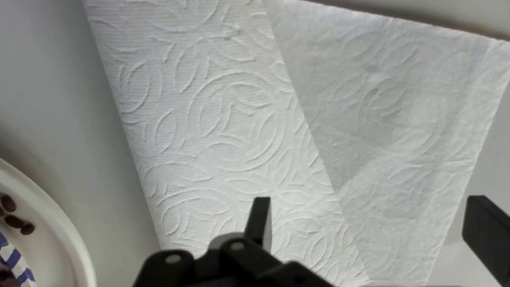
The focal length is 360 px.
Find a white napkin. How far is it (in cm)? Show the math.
Position in the image: (399, 80)
Edges: (351, 228), (393, 18)
Apparent span = sqrt((393 - 351)^2 + (228 - 18)^2) = 214 px
True span: about 14.8 cm
Distance from the camera = focal length * true span / apparent span = 360 * 14.8 / 214 = 24.9 cm
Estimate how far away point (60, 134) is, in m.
0.25
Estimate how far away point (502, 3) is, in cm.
21.2
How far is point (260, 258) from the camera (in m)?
0.11
